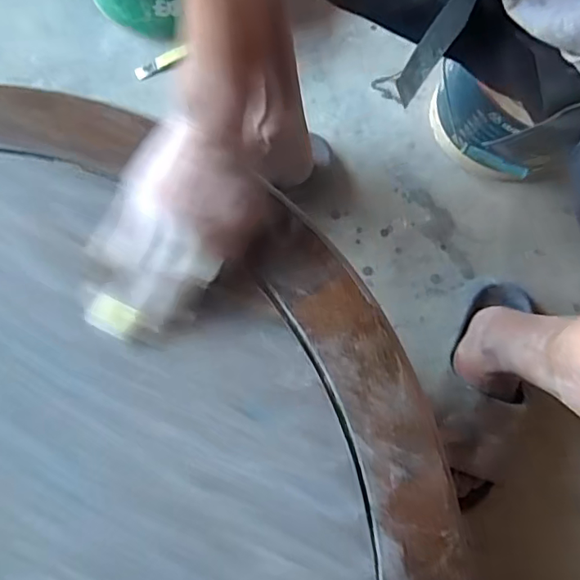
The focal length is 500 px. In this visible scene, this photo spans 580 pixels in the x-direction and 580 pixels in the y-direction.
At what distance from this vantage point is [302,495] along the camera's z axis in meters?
0.38

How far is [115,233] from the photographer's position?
1.236 feet

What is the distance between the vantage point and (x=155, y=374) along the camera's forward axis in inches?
14.96

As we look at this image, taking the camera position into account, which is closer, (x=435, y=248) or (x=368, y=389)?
(x=368, y=389)

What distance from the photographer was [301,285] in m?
0.40

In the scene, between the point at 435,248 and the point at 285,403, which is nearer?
the point at 285,403

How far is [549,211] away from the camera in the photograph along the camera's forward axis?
0.69 metres

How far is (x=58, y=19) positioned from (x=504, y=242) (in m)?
0.70

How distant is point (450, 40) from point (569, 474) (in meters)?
0.53

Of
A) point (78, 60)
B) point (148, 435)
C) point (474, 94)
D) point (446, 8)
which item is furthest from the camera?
point (78, 60)

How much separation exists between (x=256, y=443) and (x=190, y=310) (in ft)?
0.36

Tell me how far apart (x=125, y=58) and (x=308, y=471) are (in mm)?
590

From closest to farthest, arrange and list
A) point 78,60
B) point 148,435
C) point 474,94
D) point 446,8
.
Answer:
point 148,435 < point 446,8 < point 474,94 < point 78,60

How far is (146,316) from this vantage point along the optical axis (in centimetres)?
37.2

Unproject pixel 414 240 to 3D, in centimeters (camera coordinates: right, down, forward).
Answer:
(15.8, -6.8, 66.7)

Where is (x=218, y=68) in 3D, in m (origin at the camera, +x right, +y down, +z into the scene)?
(-0.050, -0.153, 0.328)

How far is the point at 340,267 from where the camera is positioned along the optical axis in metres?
0.41

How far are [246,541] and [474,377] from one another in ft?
1.00

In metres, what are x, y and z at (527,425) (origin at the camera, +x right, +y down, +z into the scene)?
(0.248, 0.140, 0.580)

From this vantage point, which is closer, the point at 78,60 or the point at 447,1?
the point at 447,1

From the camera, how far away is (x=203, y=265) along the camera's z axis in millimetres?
368

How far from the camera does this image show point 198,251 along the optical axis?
366mm

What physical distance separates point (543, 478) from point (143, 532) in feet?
1.67
